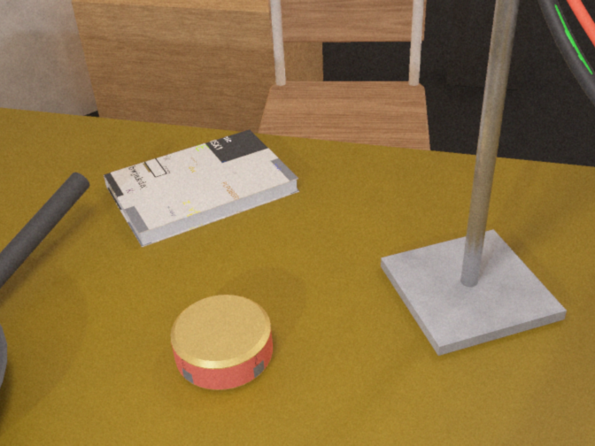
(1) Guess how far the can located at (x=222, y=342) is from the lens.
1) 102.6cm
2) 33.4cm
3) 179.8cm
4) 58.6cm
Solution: 4)
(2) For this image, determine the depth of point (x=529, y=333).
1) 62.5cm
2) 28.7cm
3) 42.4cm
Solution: 1)
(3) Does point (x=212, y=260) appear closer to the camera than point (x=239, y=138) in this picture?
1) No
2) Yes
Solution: 2)
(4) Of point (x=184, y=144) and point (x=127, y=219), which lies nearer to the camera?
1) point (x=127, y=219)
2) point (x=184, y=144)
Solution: 1)
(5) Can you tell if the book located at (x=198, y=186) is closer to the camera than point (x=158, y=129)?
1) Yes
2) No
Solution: 1)
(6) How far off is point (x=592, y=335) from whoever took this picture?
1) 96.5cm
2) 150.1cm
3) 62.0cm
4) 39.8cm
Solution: 3)
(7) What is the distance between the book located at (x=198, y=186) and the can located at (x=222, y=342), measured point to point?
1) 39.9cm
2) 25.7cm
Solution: 2)
